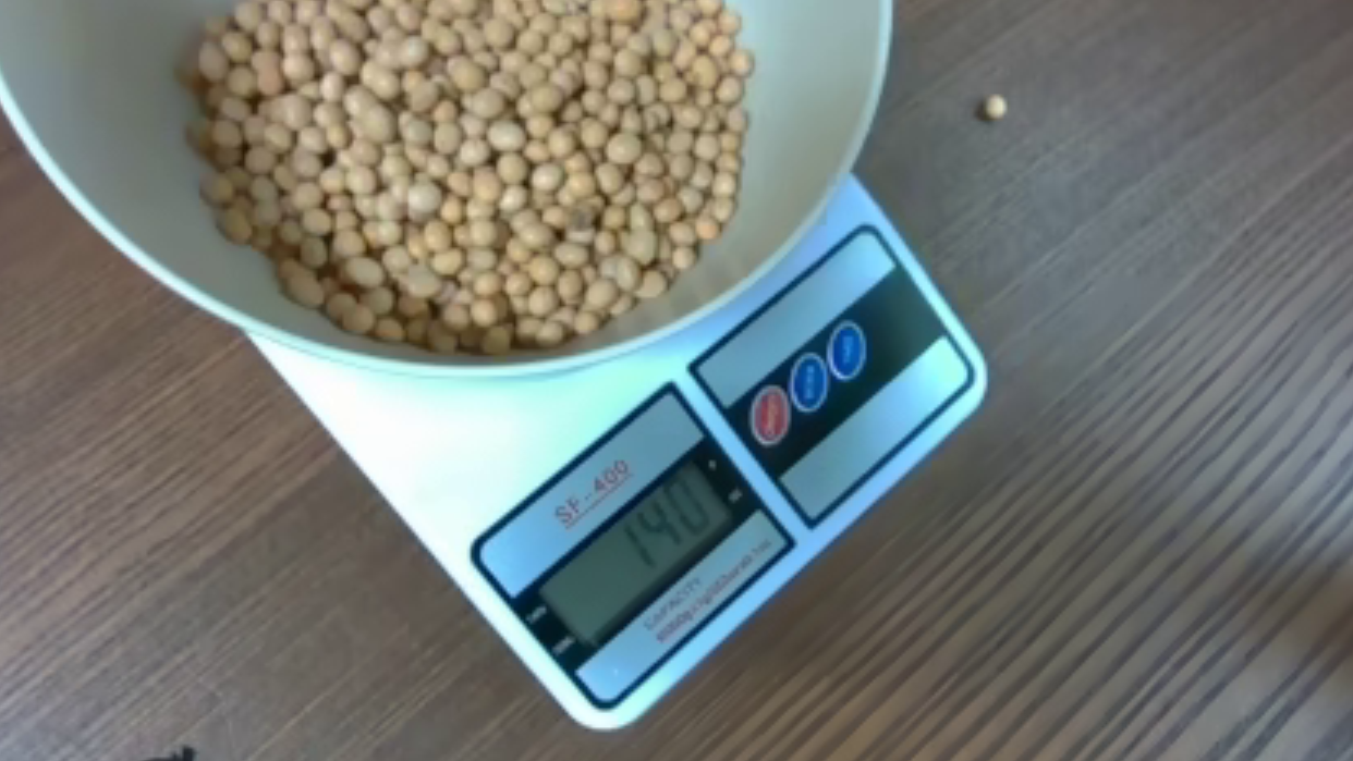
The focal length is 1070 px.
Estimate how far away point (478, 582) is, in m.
0.260
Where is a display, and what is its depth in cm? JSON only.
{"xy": [674, 524], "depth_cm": 27.6}
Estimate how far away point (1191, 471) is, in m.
0.334
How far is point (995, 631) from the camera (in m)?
0.312
